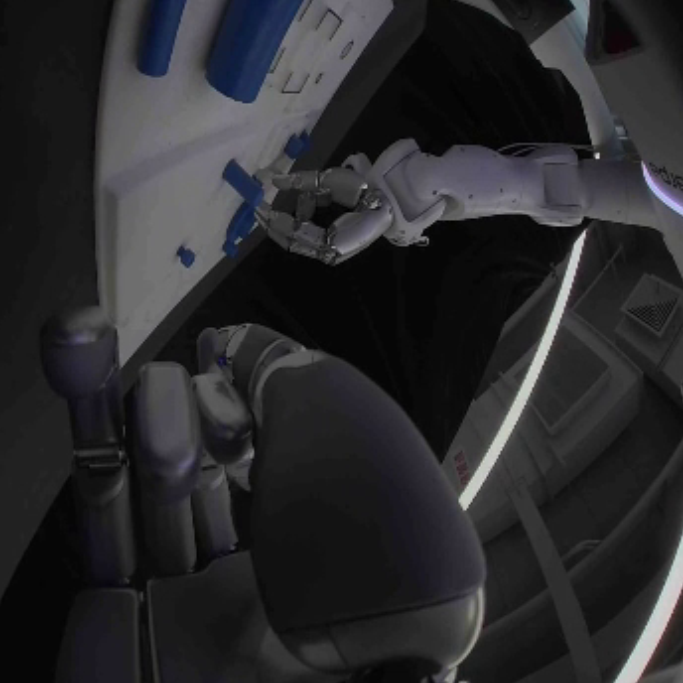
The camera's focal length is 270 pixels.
Operator: Depth to point (126, 167), please. Round it.
Robot: 10 centimetres
Operator: I want to know how far point (419, 388) is from the camera. Round it.
Robot: 124 centimetres
Operator: i need the depth for point (479, 517)
Round it.
Robot: 246 centimetres
Operator: If I'm looking through this camera, how far away is point (56, 465)? Round it.
Robot: 16 centimetres
